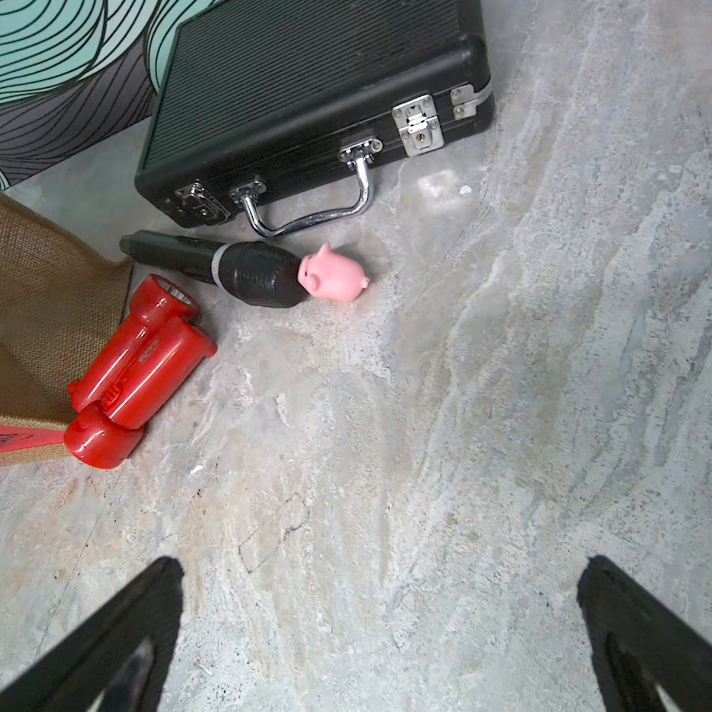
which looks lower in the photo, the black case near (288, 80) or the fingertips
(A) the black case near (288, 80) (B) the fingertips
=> B
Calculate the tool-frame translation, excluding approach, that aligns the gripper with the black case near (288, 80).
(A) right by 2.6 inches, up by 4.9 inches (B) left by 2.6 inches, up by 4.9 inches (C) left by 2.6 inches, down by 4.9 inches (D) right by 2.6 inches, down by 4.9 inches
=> B
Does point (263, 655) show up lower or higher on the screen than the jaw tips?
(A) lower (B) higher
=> A
